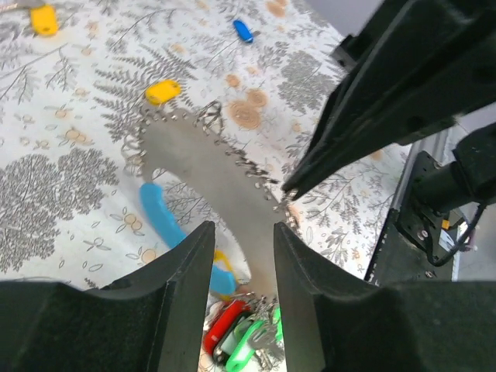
Input: Which of the light-blue strap seen at 163,228 or the curved grey strap seen at 176,146 would a wiper moving downward from the image's top border reach sooner?
Output: the curved grey strap
Input: Reading the photo row by row from the top, which of the yellow key seen at 164,91 or the red key seen at 236,306 would you reach first?
Output: the yellow key
